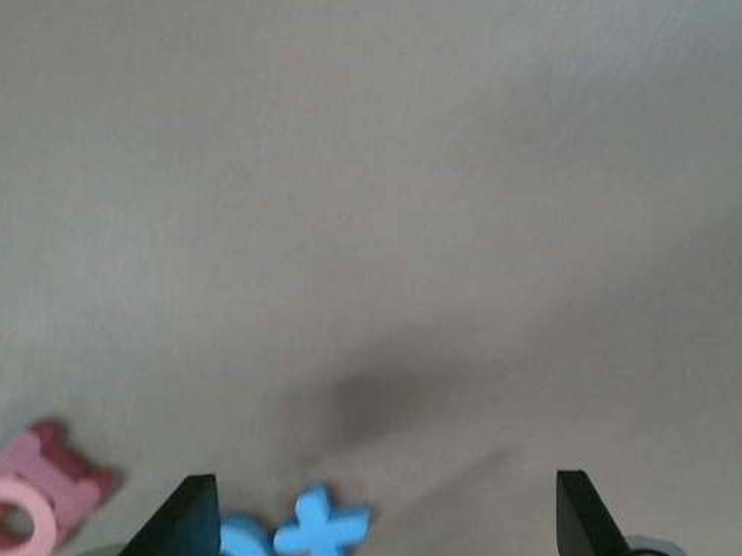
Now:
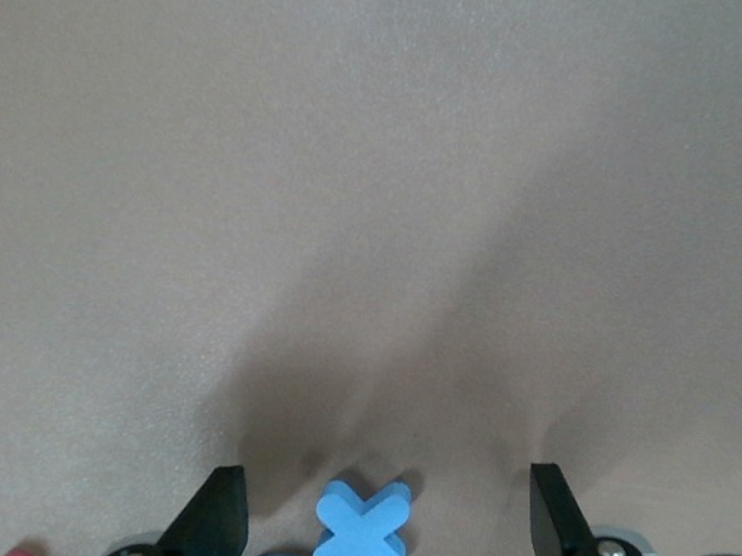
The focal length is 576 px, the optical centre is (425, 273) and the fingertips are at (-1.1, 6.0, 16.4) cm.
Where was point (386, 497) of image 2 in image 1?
[351, 514]
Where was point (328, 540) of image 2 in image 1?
[291, 528]
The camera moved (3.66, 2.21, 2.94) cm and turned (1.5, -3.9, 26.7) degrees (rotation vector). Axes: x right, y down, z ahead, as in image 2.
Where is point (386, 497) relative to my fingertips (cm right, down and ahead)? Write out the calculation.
In image 1: (351, 514)
Lens distortion: small
Without the rotation = (351, 514) rotated by (-1.5, 3.9, -26.7) degrees = (509, 530)
Parallax in x = 509 - 386 = 123 px
Pixels from centre = 509 - 425 = 84 px
Depth = (focal length · move right - pixels from centre · move ahead) / parallax = (576 · 3.66 - 84 · 2.94) / 123 = (2108.16 - 246.96) / 123 = 1861.2 / 123 = 15.1 cm
Right of the camera = (x - centre x) · depth / focal length = (386 - 425) · 15.1 / 576 = -1.0 cm
Down from the camera = (y - centre y) · depth / focal length = (497 - 273) · 15.1 / 576 = 5.9 cm
From the fingertips = (right, down, depth) - fingertips = (-1.0, 5.9, 15.1) - (-1.1, 6.0, 16.4) = (0.1, -0.1, -1.3) cm
Would closing now pinch that exact spot? yes
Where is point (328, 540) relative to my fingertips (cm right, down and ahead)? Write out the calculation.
In image 1: (291, 528)
Lens distortion: small
Without the rotation = (291, 528) rotated by (-1.5, 3.9, -26.7) degrees = (461, 569)
Parallax in x = 461 - 328 = 133 px
Pixels from centre = 461 - 425 = 36 px
Depth = (focal length · move right - pixels from centre · move ahead) / parallax = (576 · 3.66 - 36 · 2.94) / 133 = (2108.16 - 105.84) / 133 = 2002.32 / 133 = 15.1 cm
Right of the camera = (x - centre x) · depth / focal length = (328 - 425) · 15.1 / 576 = -2.5 cm
Down from the camera = (y - centre y) · depth / focal length = (540 - 273) · 15.1 / 576 = 7.0 cm
From the fingertips = (right, down, depth) - fingertips = (-2.5, 7.0, 15.1) - (-1.1, 6.0, 16.4) = (-1.4, 1.0, -1.3) cm
Would closing now pinch that exact spot? yes
